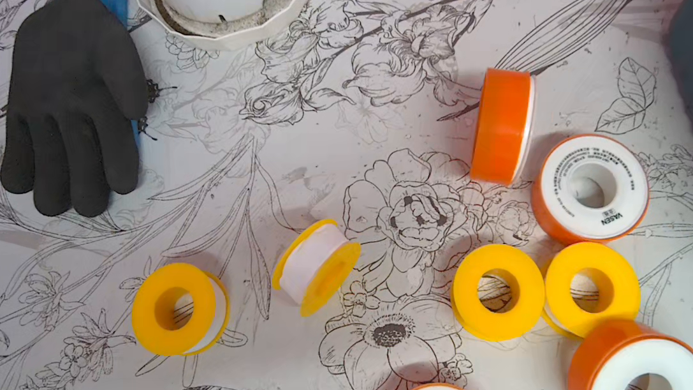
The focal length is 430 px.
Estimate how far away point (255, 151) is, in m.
0.34
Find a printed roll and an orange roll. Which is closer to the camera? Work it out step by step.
Printed roll: pixel (589, 193), depth ~ 31.1 cm
Orange roll: pixel (508, 92), depth ~ 27.1 cm
Comparison: 27.1 < 31.1
Answer: orange roll
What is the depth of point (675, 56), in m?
0.32
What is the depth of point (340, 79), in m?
0.35
